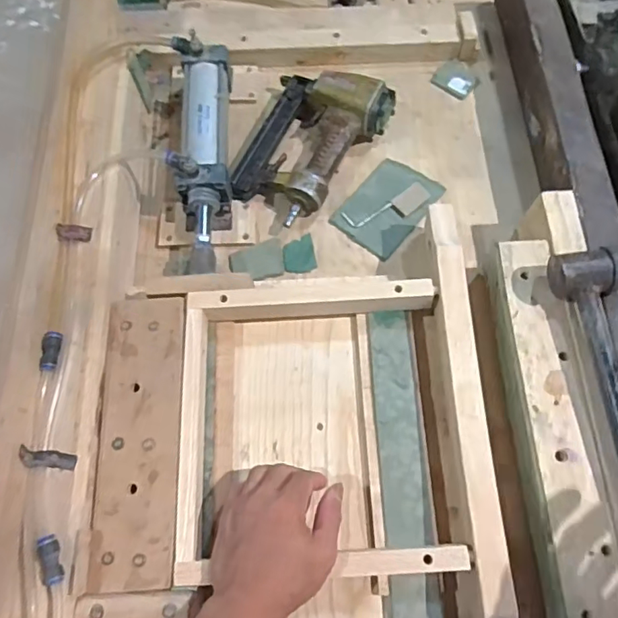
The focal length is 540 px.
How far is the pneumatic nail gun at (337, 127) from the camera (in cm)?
70.3
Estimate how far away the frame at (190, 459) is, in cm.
55.0
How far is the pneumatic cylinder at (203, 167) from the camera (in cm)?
67.6
